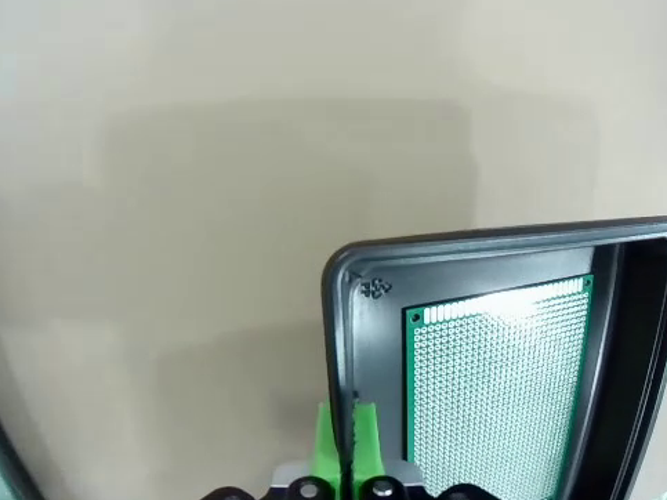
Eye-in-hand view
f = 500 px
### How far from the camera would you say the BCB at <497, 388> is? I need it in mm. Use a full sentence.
From where the picture was taken, the BCB at <497, 388> is about 164 millimeters away.

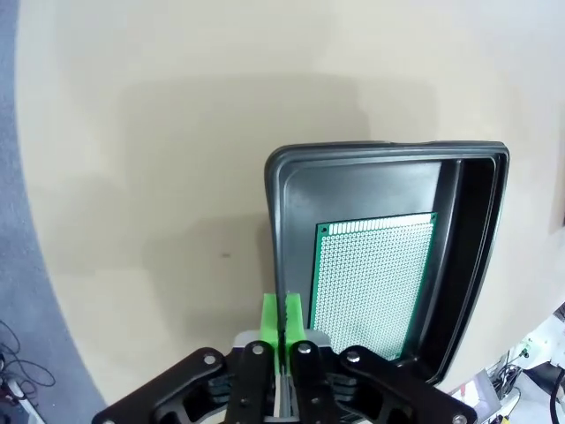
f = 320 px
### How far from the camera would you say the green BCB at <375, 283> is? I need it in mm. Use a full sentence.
From where the picture was taken, the green BCB at <375, 283> is about 169 millimeters away.

